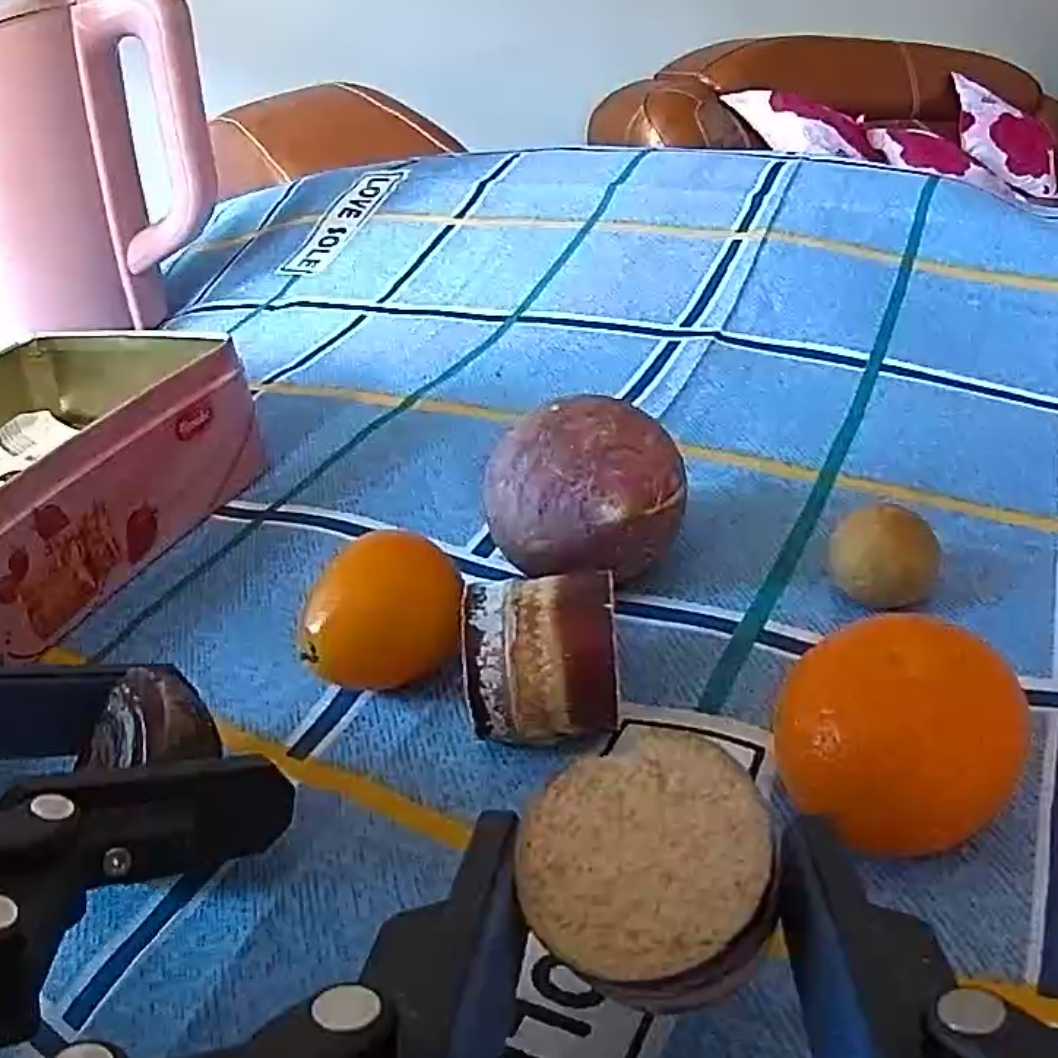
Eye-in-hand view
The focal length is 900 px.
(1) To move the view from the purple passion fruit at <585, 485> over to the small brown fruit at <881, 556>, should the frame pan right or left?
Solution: right
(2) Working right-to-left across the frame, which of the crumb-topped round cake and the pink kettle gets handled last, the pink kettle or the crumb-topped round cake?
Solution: the pink kettle
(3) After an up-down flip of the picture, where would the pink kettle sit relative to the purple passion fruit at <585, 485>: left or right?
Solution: left
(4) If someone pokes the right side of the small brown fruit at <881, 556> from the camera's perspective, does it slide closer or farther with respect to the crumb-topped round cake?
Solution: closer
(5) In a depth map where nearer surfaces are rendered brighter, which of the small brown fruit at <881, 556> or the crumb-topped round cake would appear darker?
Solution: the small brown fruit
